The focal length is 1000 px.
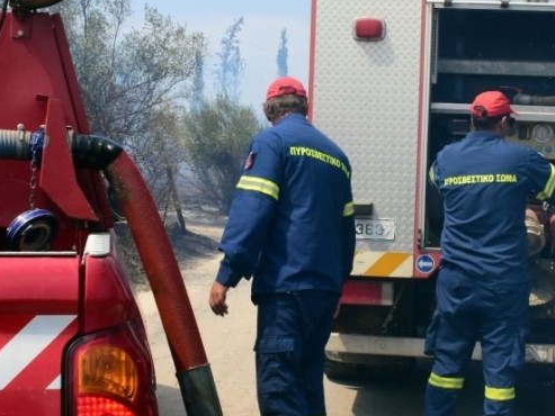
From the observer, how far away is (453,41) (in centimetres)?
680

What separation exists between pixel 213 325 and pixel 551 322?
13.1ft

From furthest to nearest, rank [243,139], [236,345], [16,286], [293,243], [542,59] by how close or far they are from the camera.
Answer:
[243,139] > [236,345] > [542,59] > [293,243] > [16,286]

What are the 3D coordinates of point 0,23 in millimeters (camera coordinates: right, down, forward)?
(-930, -623, 3400)

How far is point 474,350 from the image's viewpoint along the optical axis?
18.4 ft

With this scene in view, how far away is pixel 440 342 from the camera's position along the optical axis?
17.6ft

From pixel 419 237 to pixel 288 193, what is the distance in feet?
5.15

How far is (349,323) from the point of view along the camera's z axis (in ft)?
20.2

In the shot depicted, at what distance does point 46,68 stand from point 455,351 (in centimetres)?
280

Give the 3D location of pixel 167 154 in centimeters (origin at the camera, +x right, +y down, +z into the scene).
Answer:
(-189, -92, 1733)

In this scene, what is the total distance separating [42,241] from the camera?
2.85 meters

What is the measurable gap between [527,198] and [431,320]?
3.05 ft

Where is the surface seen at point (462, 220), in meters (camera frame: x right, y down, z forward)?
(0.98, 0.07, 5.31)

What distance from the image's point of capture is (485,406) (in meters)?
5.19

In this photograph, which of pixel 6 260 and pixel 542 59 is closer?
pixel 6 260

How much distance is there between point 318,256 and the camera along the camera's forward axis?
440 centimetres

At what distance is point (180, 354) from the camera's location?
2.71 meters

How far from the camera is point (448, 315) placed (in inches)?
209

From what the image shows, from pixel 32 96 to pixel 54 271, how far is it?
1.50 meters

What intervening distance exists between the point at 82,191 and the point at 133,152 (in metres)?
13.2

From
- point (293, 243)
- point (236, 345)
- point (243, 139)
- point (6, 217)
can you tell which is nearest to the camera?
point (6, 217)

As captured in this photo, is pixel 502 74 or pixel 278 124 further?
pixel 502 74
